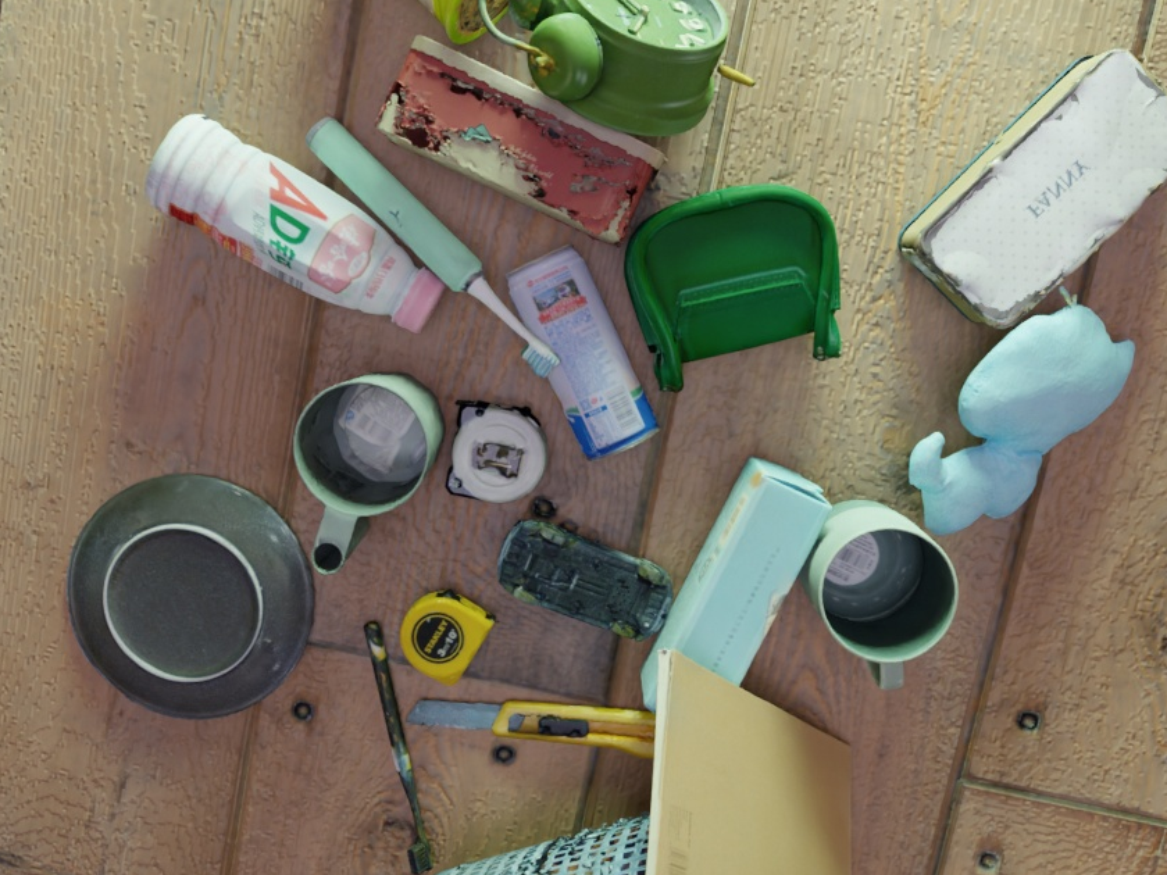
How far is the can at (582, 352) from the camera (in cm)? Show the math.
Edge pixels: (538, 259), (626, 451)
Real size ≈ 13.7 cm
Size in pixels = √((626 - 538)² + (451 - 259)²) = 211 px
Focal length ≈ 1270 px
Distance from the camera = focal length × real size / size in pixels = 1270 × 13.7 / 211 = 82.5 cm
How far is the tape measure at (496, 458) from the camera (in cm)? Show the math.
Edge pixels: (496, 404), (496, 503)
Real size ≈ 6.6 cm
Size in pixels = 503 - 404 = 99 px
Distance from the camera = focal length × real size / size in pixels = 1270 × 6.6 / 99 = 84.7 cm
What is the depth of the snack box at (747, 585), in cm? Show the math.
Edge pixels: (782, 466), (653, 711)
Real size ≈ 18.0 cm
Size in pixels = √((782 - 653)² + (711 - 466)²) = 277 px
Distance from the camera = focal length × real size / size in pixels = 1270 × 18.0 / 277 = 82.5 cm
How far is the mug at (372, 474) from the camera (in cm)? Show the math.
Edge pixels: (338, 383), (336, 572)
Real size ≈ 12.2 cm
Size in pixels = √((338 - 336)² + (572 - 383)²) = 189 px
Distance from the camera = focal length × real size / size in pixels = 1270 × 12.2 / 189 = 82.0 cm
